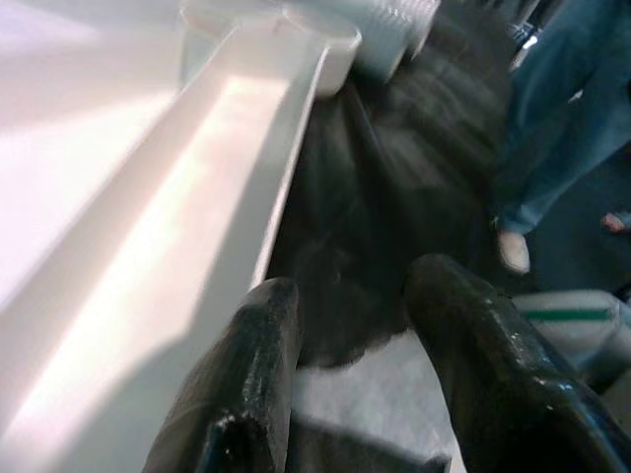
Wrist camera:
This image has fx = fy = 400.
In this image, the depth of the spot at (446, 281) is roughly 3.3in.
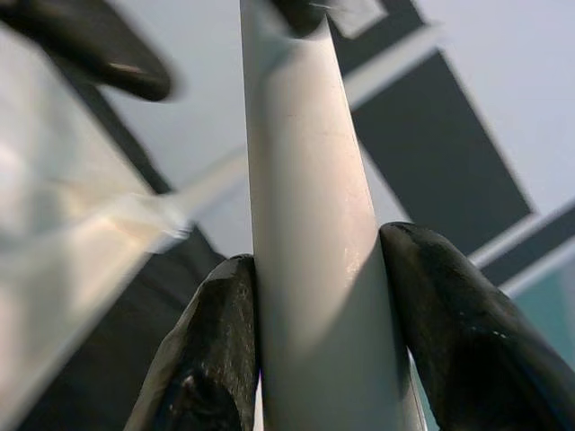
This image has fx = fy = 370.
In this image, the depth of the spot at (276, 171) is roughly 3.7in.
